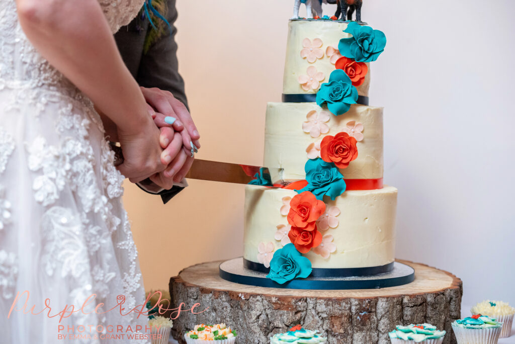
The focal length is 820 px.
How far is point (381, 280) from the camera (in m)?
1.36
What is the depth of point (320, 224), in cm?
135.8
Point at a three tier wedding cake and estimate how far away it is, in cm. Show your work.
Position in the image: (324, 164)
Endpoints: (314, 275), (334, 21)
Apparent span = √((334 - 314)² + (275 - 21)²) = 255 px
Real span ≈ 42.9 cm
Distance from the camera = focal length × real span / apparent span = 820 × 42.9 / 255 = 138.0 cm
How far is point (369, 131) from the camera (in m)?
1.39
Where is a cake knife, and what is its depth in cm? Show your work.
Position in the image: (213, 172)
Endpoints: (114, 163), (285, 183)
Apparent span = √((285 - 114)² + (183 - 163)²) = 172 px
Real span ≈ 28.9 cm
Distance from the camera = focal length × real span / apparent span = 820 × 28.9 / 172 = 137.8 cm
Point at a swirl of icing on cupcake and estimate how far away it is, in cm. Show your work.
Position in the image: (211, 332)
Endpoints: (186, 333), (235, 332)
Apparent span = √((235 - 186)² + (333 - 332)²) = 49 px
Real span ≈ 7.7 cm
Distance from the camera = focal length × real span / apparent span = 820 × 7.7 / 49 = 128.9 cm
